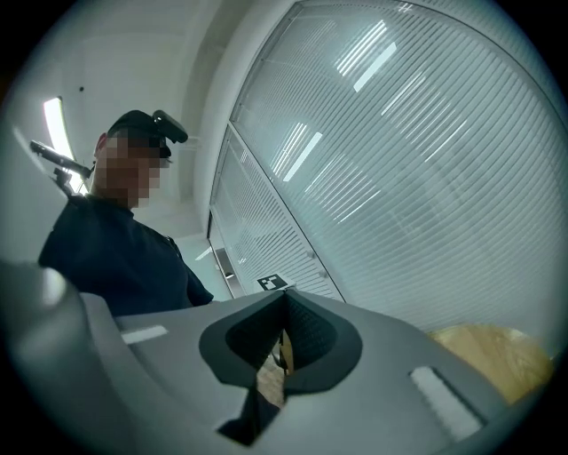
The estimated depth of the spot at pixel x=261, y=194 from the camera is 77.8 centimeters.
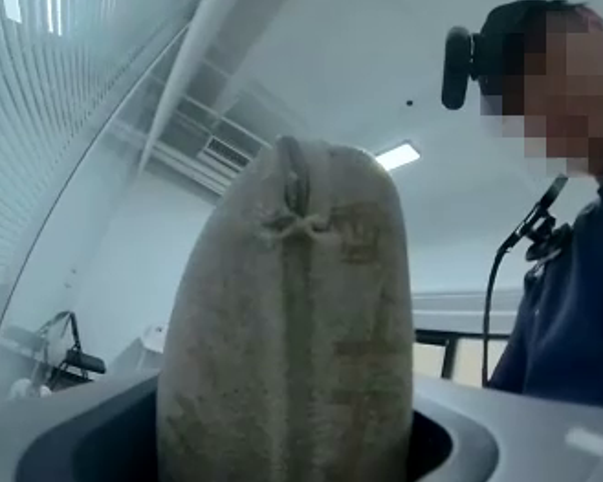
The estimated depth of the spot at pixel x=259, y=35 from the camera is 191.4 centimeters.
